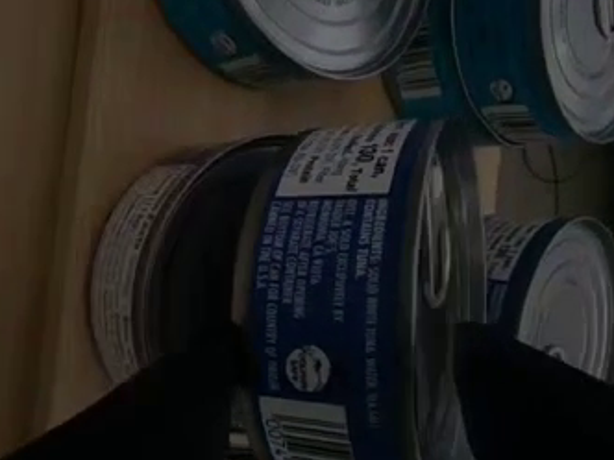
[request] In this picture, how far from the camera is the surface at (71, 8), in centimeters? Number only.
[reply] 18.9
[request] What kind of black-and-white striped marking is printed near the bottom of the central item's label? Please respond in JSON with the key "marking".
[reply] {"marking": "barcode"}
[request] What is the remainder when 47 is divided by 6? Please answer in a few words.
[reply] The remainder is 5.
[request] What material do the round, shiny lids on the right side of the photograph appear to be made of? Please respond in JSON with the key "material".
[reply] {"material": "metal"}
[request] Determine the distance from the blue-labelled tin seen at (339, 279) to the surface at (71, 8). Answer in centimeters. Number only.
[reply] 14.2
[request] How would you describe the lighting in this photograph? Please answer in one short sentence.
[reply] The scene is dimly lit, and the image appears dark overall.
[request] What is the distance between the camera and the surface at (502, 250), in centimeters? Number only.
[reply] 19.0
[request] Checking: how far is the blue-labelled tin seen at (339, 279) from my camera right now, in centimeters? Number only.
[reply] 10.2
